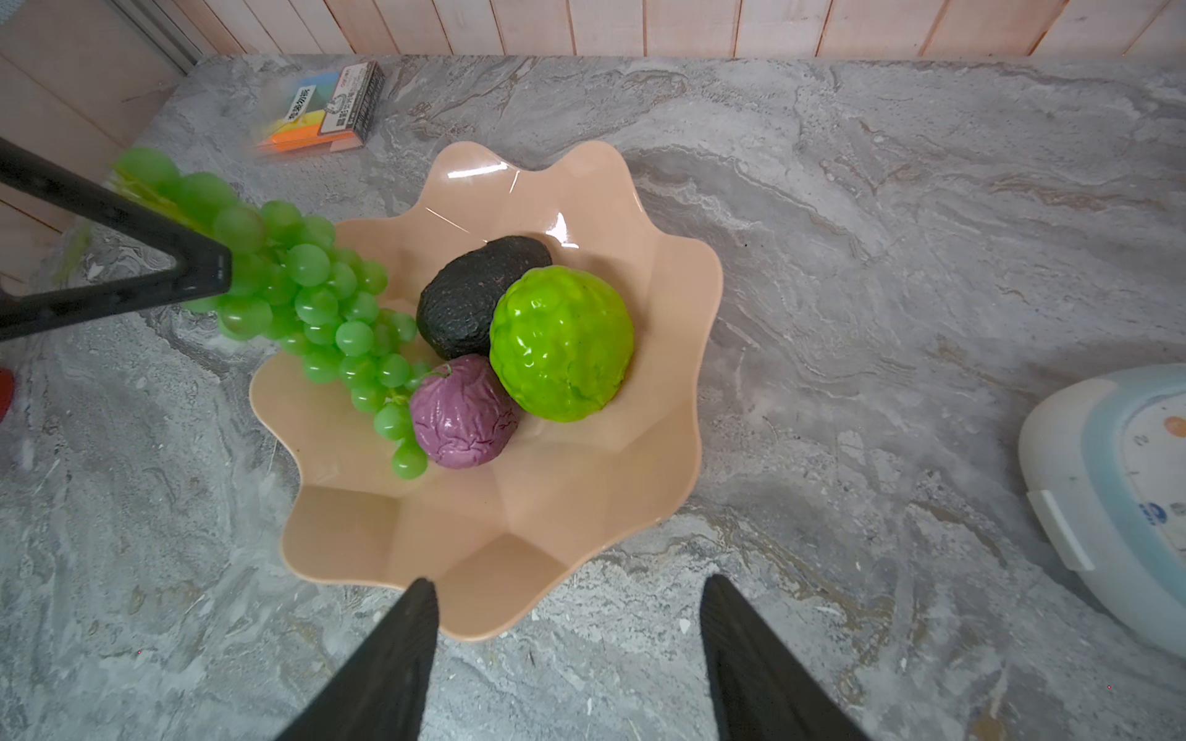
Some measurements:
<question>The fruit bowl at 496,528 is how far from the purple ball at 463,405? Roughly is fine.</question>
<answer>6 cm.</answer>
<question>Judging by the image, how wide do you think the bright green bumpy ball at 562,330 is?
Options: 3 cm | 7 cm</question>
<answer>7 cm</answer>
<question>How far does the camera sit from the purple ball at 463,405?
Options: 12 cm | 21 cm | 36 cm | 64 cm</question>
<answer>21 cm</answer>
